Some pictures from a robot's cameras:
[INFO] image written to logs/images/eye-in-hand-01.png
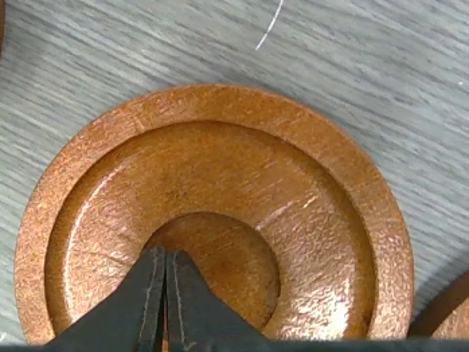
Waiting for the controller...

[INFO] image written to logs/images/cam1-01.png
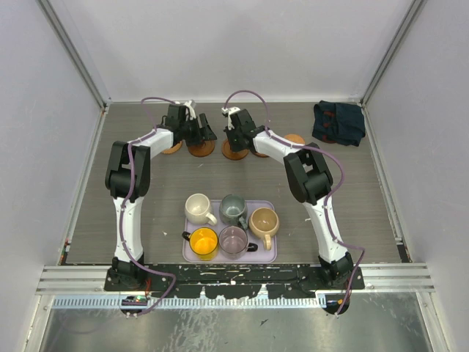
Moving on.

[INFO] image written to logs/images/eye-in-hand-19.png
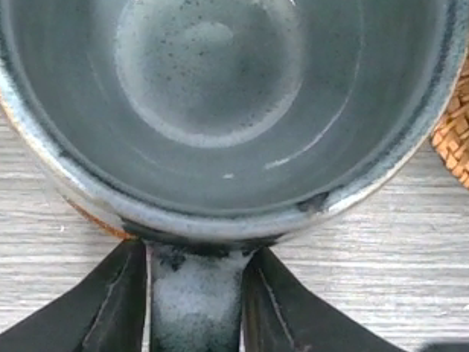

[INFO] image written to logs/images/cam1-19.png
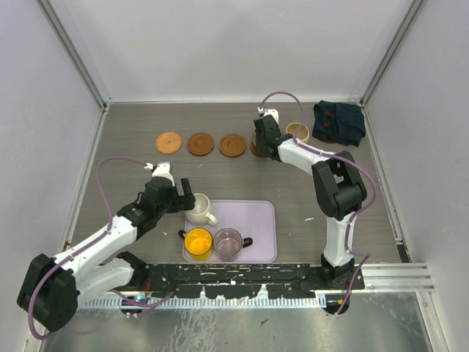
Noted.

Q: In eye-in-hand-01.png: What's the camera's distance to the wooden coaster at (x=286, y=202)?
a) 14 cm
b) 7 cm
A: a
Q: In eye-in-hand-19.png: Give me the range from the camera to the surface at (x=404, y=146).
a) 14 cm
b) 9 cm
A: b
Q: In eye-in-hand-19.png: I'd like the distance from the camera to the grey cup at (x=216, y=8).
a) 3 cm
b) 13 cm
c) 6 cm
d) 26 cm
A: b
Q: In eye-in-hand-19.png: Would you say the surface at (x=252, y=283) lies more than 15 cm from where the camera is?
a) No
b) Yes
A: a
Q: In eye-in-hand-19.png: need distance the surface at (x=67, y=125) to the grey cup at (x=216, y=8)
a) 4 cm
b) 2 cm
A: a
